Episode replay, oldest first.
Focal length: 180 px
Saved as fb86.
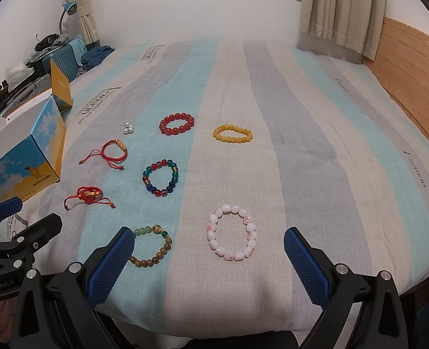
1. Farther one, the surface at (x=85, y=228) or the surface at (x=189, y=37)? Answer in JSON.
{"answer": "surface at (x=189, y=37)"}
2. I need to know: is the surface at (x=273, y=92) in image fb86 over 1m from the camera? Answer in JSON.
{"answer": false}
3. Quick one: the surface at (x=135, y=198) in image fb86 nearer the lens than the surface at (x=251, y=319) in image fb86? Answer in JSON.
{"answer": false}
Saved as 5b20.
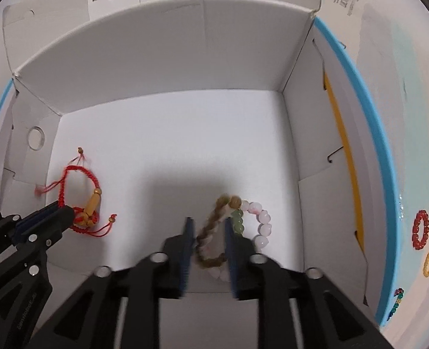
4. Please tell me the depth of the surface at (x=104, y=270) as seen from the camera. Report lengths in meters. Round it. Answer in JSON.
{"answer_m": 0.06}
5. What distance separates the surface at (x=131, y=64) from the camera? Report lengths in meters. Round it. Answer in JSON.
{"answer_m": 0.15}
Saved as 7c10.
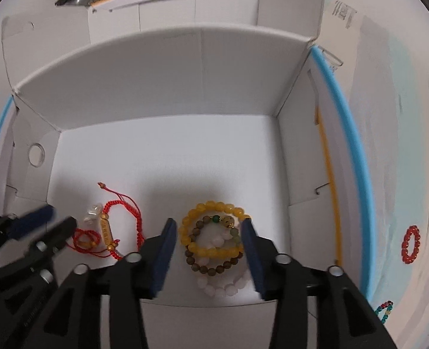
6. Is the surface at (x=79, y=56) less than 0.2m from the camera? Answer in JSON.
{"answer": true}
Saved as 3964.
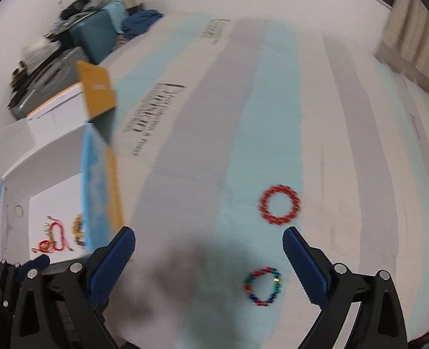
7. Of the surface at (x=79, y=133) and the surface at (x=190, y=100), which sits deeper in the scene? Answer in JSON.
{"answer": "surface at (x=190, y=100)"}
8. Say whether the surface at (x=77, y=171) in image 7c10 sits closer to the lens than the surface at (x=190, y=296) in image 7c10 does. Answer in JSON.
{"answer": false}
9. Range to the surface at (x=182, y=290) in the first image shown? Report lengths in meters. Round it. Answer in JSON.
{"answer_m": 0.18}
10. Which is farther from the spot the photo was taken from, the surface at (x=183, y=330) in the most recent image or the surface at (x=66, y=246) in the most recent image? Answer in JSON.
{"answer": "surface at (x=66, y=246) in the most recent image"}
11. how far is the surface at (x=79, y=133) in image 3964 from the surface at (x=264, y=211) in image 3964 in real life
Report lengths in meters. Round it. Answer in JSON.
{"answer_m": 0.37}
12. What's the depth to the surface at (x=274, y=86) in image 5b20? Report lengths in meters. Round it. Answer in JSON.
{"answer_m": 0.19}
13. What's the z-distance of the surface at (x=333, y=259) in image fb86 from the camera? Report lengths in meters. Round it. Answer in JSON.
{"answer_m": 0.19}
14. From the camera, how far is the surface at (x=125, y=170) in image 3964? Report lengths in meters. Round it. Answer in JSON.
{"answer_m": 0.35}
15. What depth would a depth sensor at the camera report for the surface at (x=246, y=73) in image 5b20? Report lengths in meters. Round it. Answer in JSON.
{"answer_m": 0.18}
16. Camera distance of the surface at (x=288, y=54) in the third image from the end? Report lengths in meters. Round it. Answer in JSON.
{"answer_m": 0.14}
